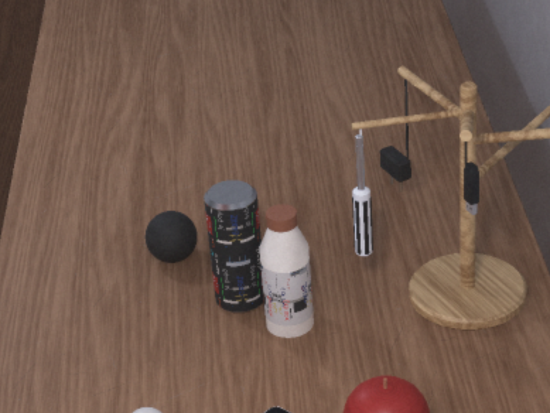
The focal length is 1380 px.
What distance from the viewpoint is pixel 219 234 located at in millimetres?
1373

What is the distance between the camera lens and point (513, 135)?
1295 millimetres

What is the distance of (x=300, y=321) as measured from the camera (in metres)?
1.382

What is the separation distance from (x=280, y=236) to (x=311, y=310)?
0.327ft

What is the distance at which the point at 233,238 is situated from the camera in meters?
1.372

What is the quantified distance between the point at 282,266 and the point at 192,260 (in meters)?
0.197

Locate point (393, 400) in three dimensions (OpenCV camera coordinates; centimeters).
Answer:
(10.2, 16.7, 119.6)

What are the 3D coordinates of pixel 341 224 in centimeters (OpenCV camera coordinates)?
(7.5, 2.0, 155.3)

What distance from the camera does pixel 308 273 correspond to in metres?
1.366

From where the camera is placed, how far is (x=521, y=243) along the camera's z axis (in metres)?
1.497

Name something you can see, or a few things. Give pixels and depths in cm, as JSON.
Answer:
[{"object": "can", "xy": [235, 245], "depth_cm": 137.7}, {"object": "screwdriver", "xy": [362, 207], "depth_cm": 133.4}]

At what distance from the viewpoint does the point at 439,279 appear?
1.430 m

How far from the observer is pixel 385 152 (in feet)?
4.823
